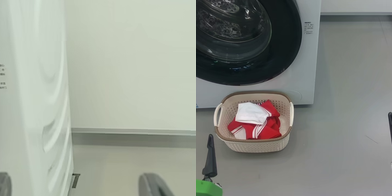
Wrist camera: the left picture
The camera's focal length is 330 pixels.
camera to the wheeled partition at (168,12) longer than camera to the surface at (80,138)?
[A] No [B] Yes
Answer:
A
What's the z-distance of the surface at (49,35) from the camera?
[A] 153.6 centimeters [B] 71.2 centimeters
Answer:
B
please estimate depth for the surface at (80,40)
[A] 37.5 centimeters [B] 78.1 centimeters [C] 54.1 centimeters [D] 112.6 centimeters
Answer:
D
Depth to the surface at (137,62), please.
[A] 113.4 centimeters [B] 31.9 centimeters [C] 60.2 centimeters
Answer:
A
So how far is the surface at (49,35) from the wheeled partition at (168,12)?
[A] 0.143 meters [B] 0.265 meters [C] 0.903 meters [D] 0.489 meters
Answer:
D
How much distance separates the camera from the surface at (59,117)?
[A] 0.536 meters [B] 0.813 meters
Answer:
B
